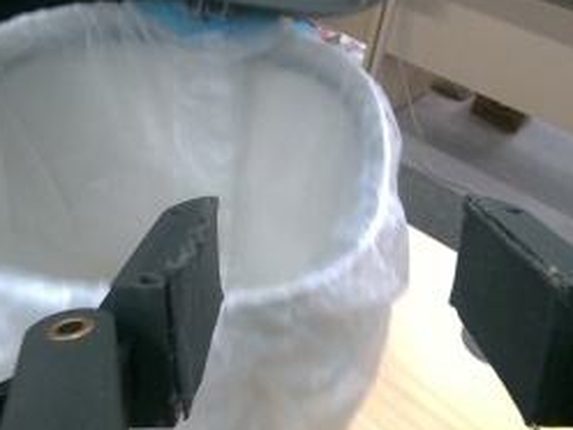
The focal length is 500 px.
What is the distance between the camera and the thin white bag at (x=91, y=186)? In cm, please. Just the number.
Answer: 31.8
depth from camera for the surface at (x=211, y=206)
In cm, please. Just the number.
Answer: 9.8
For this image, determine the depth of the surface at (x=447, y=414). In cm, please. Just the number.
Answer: 38.5
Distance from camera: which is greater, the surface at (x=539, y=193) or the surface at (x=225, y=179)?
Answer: surface at (x=539, y=193)
